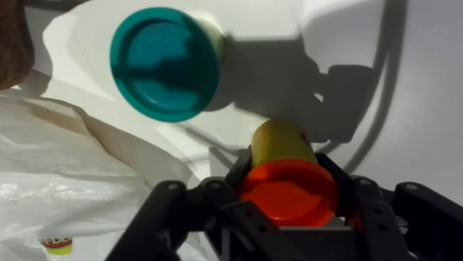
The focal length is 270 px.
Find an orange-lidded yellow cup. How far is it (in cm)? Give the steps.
Position in the image: (289, 196)
Endpoints: (252, 166), (335, 184)
Size in pixels = sqrt((335 - 252)^2 + (184 - 166)^2) = 85 px
True size: about 4.2 cm
Depth = focal length * true size / size in pixels = 270 * 4.2 / 85 = 13.3 cm
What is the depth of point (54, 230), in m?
0.138
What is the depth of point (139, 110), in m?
0.132
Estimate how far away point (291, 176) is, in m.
0.133
